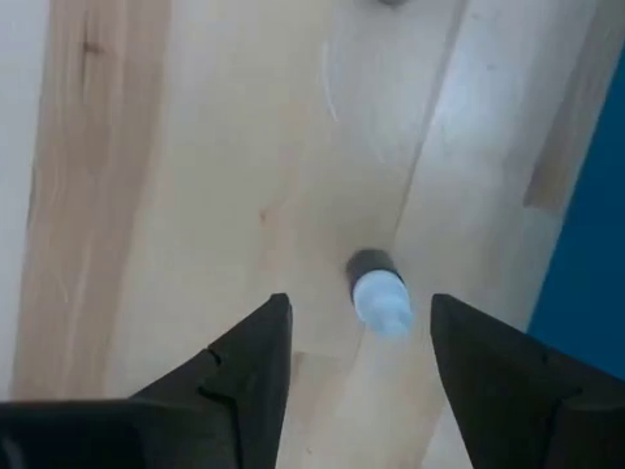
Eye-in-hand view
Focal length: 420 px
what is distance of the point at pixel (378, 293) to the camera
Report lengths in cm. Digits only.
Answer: 12.9
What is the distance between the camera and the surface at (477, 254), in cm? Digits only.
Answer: 16.2
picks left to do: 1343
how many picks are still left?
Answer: there are 1343 picks left to do.
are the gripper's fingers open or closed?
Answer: the fingers are open, with a gap between them.
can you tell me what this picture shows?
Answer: a wrist camera view of two black gripper fingers above a pale wooden surface, with a small dark and white object near them and a blue area along the right edge.
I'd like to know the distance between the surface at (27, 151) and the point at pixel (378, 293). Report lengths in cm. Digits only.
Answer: 13.1
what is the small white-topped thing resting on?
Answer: it's resting on a light wooden surface.
